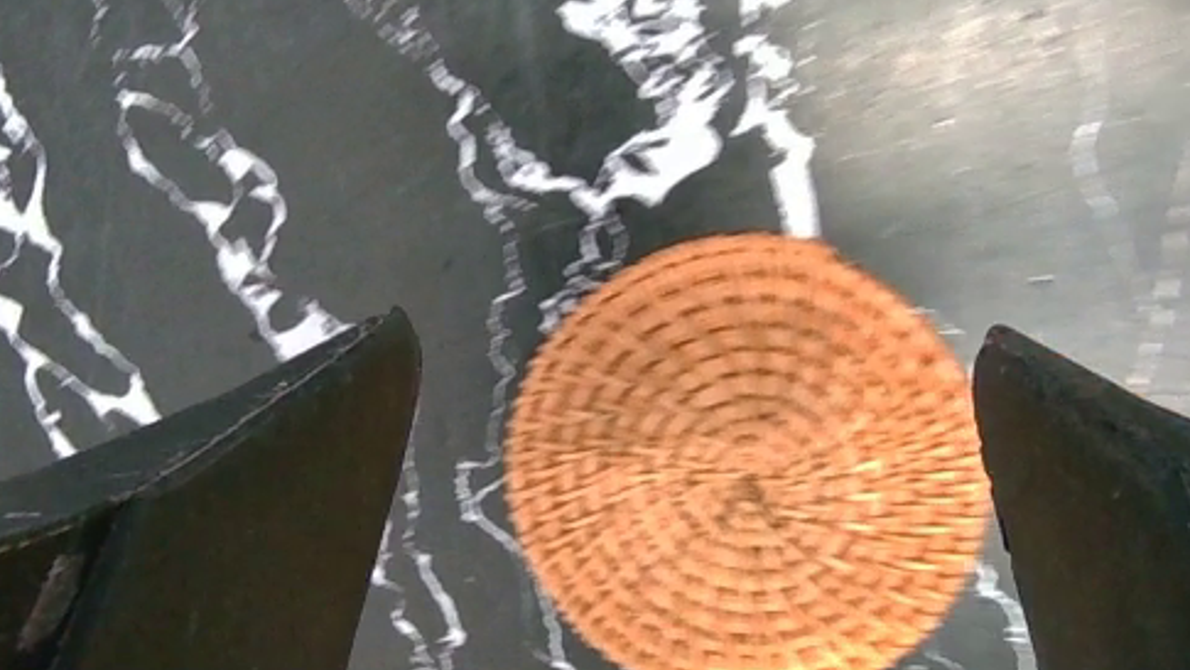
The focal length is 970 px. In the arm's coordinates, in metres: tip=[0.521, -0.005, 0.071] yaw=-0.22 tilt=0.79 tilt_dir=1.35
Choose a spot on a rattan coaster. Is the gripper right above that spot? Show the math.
Rattan coaster: at (744, 496)
Where the gripper would land: (692, 299)
Offset right in the image ≈ 0.011 m
Offset up in the image ≈ -0.041 m
Image right, in the arm's axes = (cos(yaw), sin(yaw)) = (cos(-0.22), sin(-0.22)) = (0.976, -0.218)
Image up, in the arm's axes = (-sin(yaw), cos(yaw)) = (0.218, 0.976)
Move = offset right · image right + offset up · image up = 0.011 · (0.976, -0.218) + (-0.041) · (0.218, 0.976) = (0.002, -0.042) m
Goal = tip + move = (0.521, -0.005) + (0.002, -0.042) = (0.523, -0.047) m
Length of the move = √(0.002² + (-0.042)²) = 0.042 m
Lined up (within 0.02 m)? 0.042 ≥ 0.02, so no
